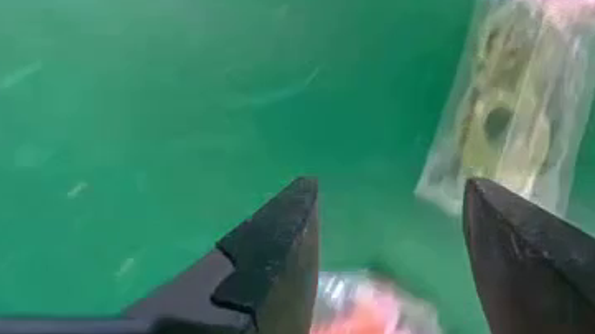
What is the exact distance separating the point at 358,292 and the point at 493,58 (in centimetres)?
7.4

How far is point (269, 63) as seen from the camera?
145mm

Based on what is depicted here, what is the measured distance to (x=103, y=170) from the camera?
16.4 cm

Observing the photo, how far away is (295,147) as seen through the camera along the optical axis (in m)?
0.149

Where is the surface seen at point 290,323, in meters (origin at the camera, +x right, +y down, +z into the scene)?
(-0.001, 0.022, 0.080)

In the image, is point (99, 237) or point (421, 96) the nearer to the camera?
point (421, 96)

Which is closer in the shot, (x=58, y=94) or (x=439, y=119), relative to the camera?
(x=439, y=119)

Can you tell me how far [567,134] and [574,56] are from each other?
2.0 centimetres

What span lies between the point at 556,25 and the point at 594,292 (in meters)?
0.086

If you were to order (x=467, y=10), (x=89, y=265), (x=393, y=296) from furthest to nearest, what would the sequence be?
(x=89, y=265) > (x=393, y=296) > (x=467, y=10)

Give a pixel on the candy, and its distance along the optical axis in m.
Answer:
(531, 63), 0.128 m

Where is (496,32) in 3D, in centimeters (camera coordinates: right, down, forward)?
(5.0, -3.4, 12.9)

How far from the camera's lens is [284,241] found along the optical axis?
0.078 meters

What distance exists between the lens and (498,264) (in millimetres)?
87

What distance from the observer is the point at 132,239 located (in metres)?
0.168

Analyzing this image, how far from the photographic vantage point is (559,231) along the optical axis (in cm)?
7.8

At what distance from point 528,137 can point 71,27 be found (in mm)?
129

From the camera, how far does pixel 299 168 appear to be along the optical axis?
151 mm
